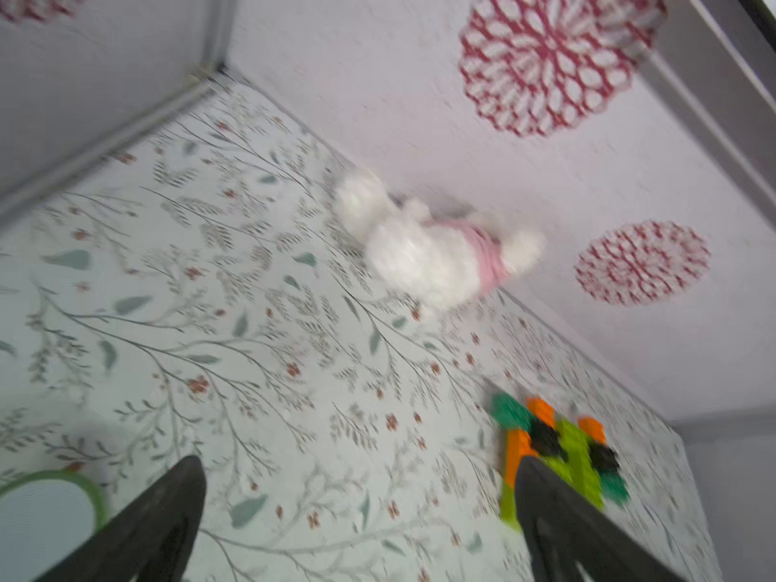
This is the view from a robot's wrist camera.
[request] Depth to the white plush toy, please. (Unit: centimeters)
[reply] approx. 37.3 centimeters
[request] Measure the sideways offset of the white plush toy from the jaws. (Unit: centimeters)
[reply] right: 9.5 centimeters
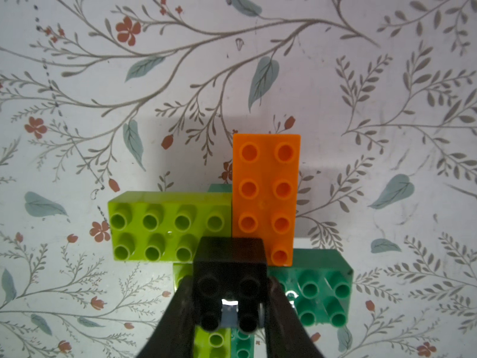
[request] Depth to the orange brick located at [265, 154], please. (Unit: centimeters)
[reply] approx. 9.5 centimeters
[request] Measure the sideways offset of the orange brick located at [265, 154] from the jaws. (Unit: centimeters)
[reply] right: 1.6 centimeters
